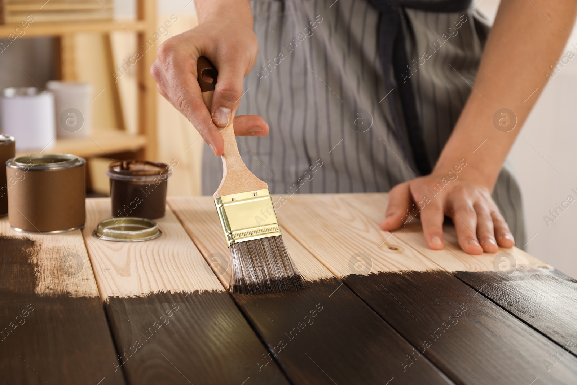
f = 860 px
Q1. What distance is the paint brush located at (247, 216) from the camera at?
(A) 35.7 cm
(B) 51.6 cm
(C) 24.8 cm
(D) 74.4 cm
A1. (D)

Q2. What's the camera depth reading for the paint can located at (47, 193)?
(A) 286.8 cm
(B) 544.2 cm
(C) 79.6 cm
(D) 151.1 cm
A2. (C)

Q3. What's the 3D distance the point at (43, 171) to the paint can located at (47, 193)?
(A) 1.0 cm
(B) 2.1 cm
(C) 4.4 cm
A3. (B)

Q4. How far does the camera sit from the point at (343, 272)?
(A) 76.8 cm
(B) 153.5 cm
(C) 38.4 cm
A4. (A)

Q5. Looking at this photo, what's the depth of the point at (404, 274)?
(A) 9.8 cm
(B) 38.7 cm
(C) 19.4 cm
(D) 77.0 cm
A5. (D)

